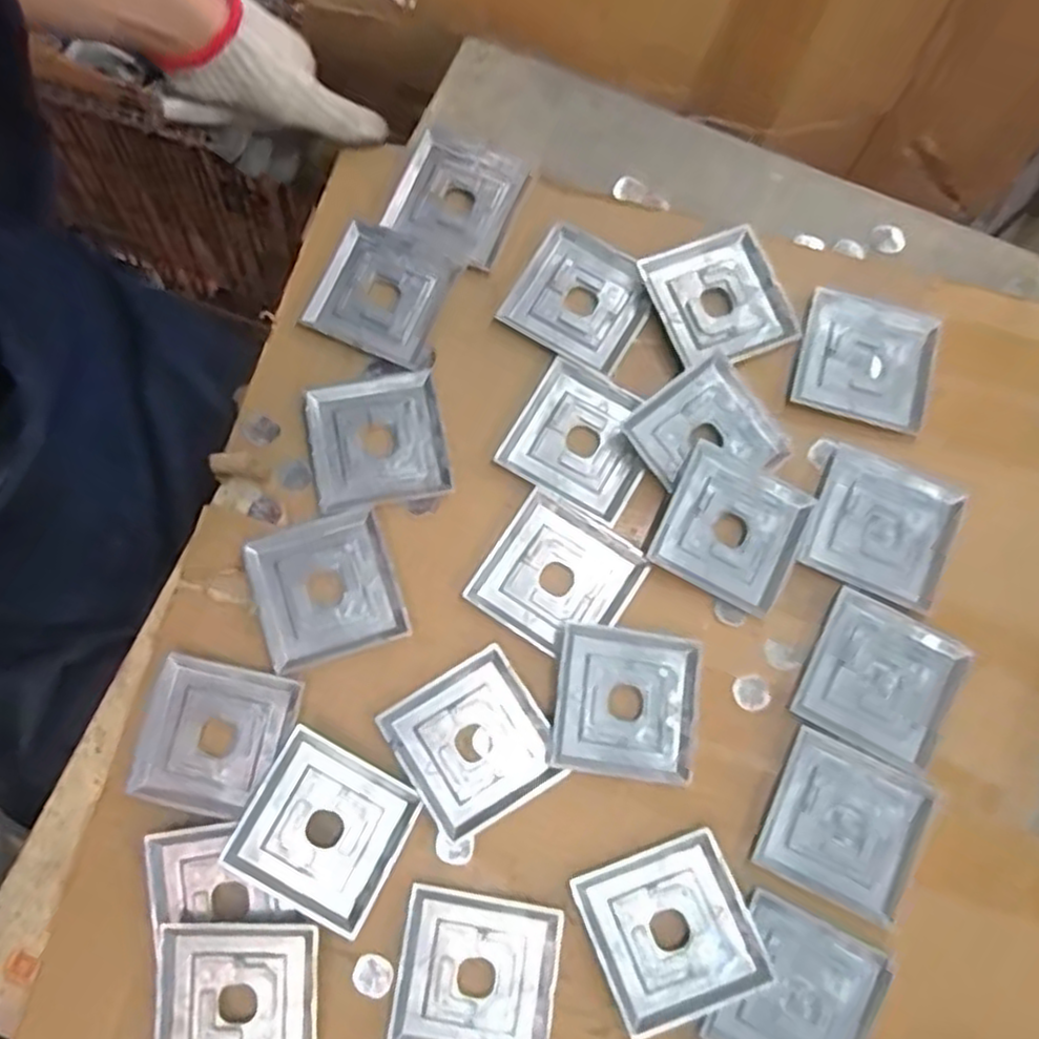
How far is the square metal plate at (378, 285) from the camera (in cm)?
52.1
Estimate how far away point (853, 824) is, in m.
0.449
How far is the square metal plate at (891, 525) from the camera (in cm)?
49.0
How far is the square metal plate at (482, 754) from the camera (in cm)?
45.8
